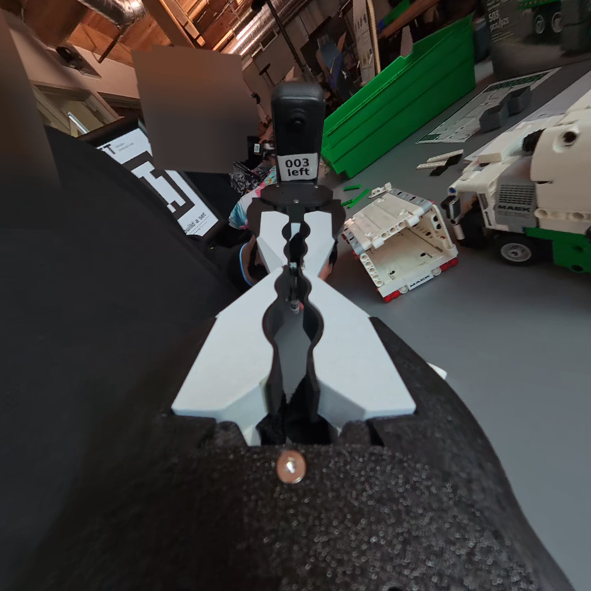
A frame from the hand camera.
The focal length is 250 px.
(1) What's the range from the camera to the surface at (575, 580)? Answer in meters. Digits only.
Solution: 0.097
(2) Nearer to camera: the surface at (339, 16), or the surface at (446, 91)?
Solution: surface at (446, 91)
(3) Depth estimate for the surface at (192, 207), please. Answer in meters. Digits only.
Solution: 0.644
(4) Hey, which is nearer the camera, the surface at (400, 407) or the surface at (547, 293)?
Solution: surface at (400, 407)
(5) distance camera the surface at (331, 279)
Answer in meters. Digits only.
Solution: 0.333
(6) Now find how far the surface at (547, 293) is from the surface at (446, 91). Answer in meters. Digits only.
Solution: 0.484
